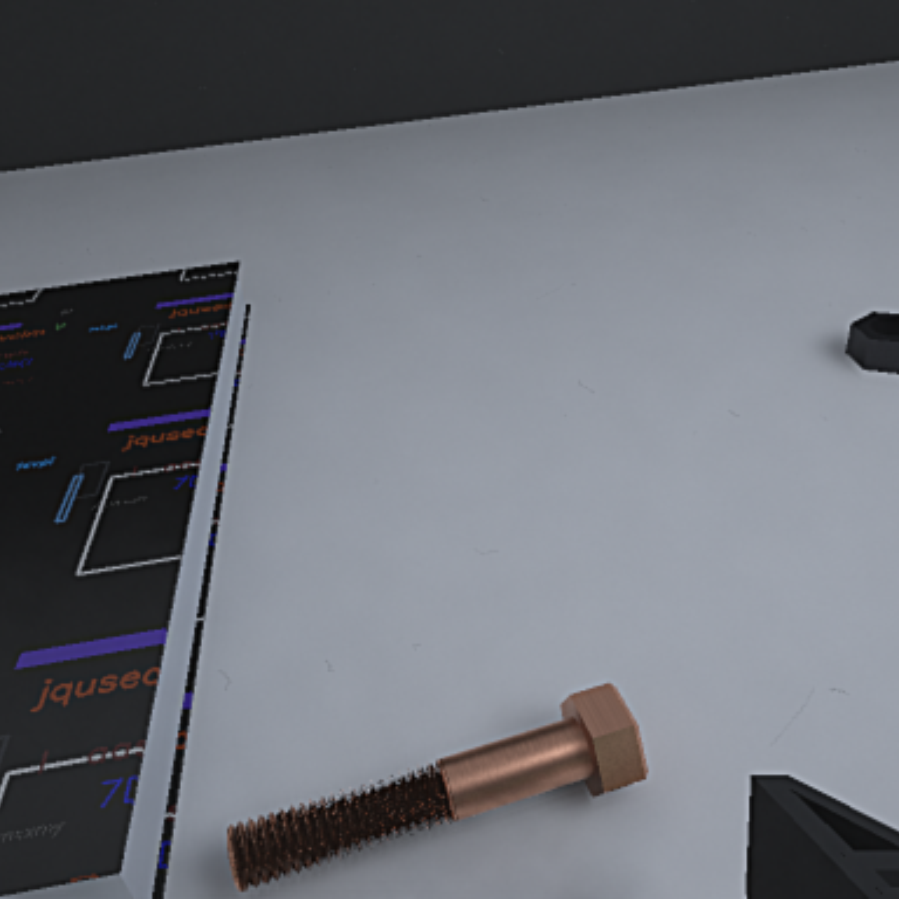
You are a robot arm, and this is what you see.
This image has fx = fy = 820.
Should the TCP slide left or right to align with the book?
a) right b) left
b
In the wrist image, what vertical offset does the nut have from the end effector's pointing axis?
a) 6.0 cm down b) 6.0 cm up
b
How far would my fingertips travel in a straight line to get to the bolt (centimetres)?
2.8 cm
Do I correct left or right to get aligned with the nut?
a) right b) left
a
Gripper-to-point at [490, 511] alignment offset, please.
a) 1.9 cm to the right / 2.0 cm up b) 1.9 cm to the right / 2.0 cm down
a
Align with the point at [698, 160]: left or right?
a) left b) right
b
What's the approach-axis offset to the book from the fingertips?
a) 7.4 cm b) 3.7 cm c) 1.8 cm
a
